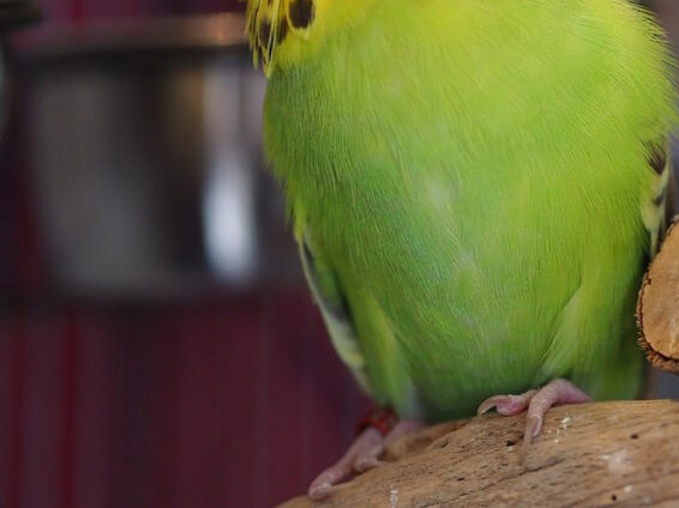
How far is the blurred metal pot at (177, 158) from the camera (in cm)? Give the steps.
Endpoints: (159, 20), (159, 301)
Real span ≈ 5.3 cm
Apparent span = 301 - 20 = 281 px
Focal length ≈ 3960 px
Distance from the camera = focal length · real span / apparent span = 3960 · 5.3 / 281 = 74.7 cm
